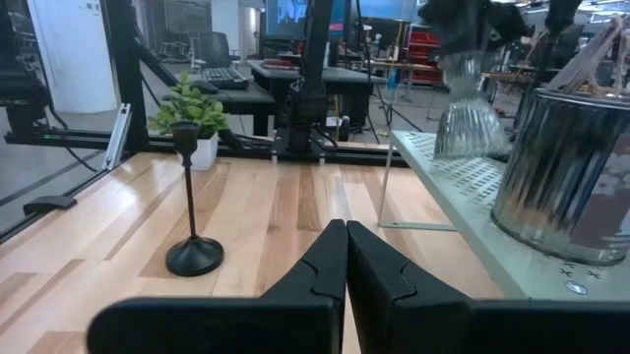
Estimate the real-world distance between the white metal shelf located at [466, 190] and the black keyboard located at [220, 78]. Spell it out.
One thousand eighty-three millimetres
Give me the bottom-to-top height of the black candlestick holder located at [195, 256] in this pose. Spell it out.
One hundred sixty-eight millimetres
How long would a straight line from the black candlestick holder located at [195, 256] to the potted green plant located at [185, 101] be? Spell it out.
Three hundred twenty-two millimetres
